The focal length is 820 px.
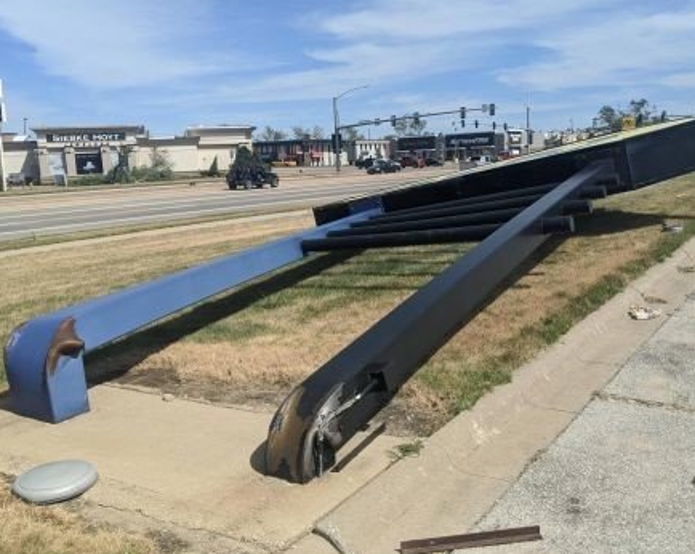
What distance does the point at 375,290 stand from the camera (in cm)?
785

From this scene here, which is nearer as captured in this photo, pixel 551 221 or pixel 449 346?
pixel 449 346

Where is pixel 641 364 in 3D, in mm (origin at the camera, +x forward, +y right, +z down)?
(5346, 1951, 579)

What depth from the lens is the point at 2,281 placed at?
36.3 feet

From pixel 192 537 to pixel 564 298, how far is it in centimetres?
424

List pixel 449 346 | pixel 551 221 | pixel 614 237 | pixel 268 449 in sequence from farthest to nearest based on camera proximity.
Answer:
pixel 614 237
pixel 551 221
pixel 449 346
pixel 268 449

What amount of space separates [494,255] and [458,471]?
188 centimetres

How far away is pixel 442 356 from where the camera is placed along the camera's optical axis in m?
5.41

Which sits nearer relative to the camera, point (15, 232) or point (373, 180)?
point (15, 232)

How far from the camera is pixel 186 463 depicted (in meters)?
4.09

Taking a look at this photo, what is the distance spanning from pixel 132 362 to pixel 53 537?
2.79m

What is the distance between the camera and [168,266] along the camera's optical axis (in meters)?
10.8

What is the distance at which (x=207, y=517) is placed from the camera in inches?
137

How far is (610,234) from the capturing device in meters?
10.3

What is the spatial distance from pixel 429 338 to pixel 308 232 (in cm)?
429

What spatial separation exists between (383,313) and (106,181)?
7708cm

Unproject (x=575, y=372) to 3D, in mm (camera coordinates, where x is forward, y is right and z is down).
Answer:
(5254, 1482, 619)

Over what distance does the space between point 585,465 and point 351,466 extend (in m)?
1.11

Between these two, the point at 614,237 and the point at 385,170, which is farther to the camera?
the point at 385,170

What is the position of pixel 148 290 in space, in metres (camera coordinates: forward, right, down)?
(5.64, -1.34, 0.09)

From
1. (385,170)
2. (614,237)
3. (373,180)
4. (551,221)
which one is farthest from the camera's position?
(385,170)

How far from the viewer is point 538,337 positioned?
5.67m

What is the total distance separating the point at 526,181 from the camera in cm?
1029
